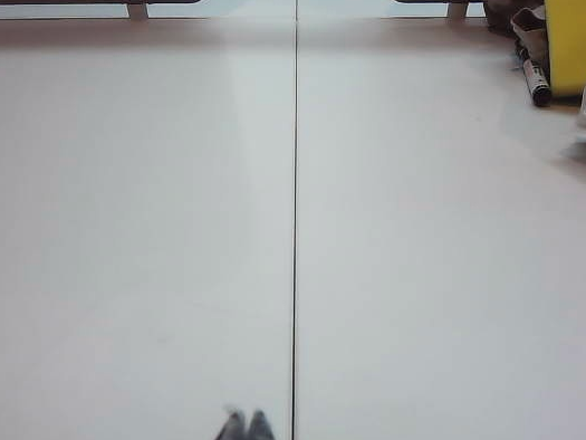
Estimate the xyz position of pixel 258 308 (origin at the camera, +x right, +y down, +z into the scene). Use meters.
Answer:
(-0.018, 0.047, 0.266)

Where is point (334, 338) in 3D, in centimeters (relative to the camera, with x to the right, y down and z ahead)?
(2.0, 5.8, 25.0)

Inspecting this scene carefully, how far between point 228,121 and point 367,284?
217 millimetres

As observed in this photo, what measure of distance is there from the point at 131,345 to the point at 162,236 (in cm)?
8.3

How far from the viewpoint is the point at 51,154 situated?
15.41 inches

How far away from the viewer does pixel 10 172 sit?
1.220 ft

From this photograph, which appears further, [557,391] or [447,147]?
[447,147]

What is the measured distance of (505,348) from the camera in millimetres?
244

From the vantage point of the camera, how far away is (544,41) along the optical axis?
19.03 inches

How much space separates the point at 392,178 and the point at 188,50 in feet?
1.039

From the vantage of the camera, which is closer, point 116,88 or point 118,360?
point 118,360

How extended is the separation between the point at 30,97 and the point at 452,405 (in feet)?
1.448

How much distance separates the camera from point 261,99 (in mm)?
465

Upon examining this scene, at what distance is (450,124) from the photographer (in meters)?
0.425

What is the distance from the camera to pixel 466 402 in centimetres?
22.2

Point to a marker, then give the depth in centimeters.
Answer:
[532, 76], 47.4 centimeters

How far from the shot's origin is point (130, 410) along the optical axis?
0.221m

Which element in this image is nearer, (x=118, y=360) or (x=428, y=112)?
(x=118, y=360)
